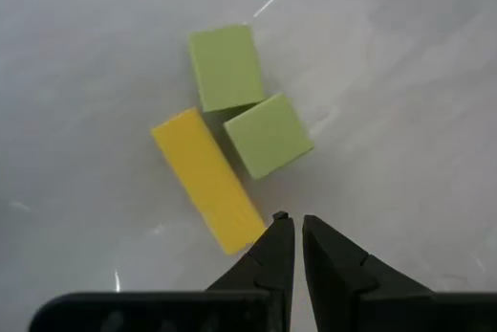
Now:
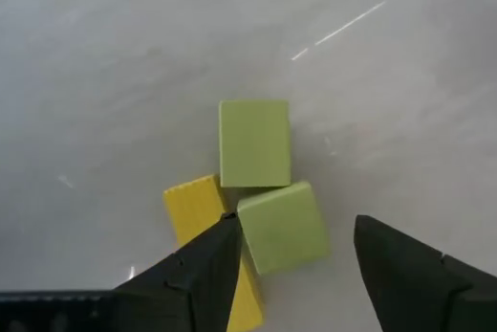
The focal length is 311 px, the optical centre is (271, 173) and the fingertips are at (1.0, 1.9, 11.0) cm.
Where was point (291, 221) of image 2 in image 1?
[274, 126]
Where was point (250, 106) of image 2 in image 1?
[216, 34]
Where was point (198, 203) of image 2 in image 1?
[185, 133]
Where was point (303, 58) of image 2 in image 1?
out of view
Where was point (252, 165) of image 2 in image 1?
[229, 86]
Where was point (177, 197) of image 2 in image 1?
[165, 132]
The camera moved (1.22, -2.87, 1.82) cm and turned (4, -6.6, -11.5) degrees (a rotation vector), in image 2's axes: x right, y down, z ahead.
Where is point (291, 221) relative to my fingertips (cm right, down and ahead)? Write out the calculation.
Match in image 1: (274, 126)
Lens distortion: small
With the camera's turn undone = (274, 126) rotated by (-4, 6.6, 11.5) degrees = (317, 153)
Shift in y = 153 − 221 = -68 px
Pixels from centre = 153 − 173 = -20 px
Depth = (focal length × move down − pixels from centre × move ahead) ÷ shift = (311 × (-2.87) − (-20) × 1.82) ÷ (-68) = (-892.57 − (-36.4)) ÷ (-68) = -856.17 ÷ (-68) = 12.6 cm
Right of the camera = (x − centre x) × depth ÷ focal length = (291 − 271) × 12.6 ÷ 311 = 0.8 cm
Down from the camera = (y − centre y) × depth ÷ focal length = (221 − 173) × 12.6 ÷ 311 = 1.9 cm
From the fingertips = (right, down, depth) − fingertips = (0.8, 1.9, 12.6) − (1.0, 1.9, 11.0) = (-0.2, 0.0, 1.6) cm
Would closing now pinch that exact spot? no
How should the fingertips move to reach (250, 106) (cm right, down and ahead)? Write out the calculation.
Match in image 1: (216, 34)
Lens distortion: small
With the camera's turn undone = (216, 34) rotated by (-4, 6.6, 11.5) degrees = (279, 56)
Shift in y = 56 − 106 = -50 px
Pixels from centre = 56 − 173 = -117 px
Depth = (focal length × move down − pixels from centre × move ahead) ÷ shift = (311 × (-2.87) − (-117) × 1.82) ÷ (-50) = (-892.57 − (-212.94)) ÷ (-50) = -679.63 ÷ (-50) = 13.6 cm
Right of the camera = (x − centre x) × depth ÷ focal length = (250 − 271) × 13.6 ÷ 311 = -0.9 cm
Down from the camera = (y − centre y) × depth ÷ focal length = (106 − 173) × 13.6 ÷ 311 = -2.9 cm
From the fingertips = (right, down, depth) − fingertips = (-0.9, -2.9, 13.6) − (1.0, 1.9, 11.0) = (-1.9, -4.8, 2.6) cm
Would closing now pinch that exact spot? no
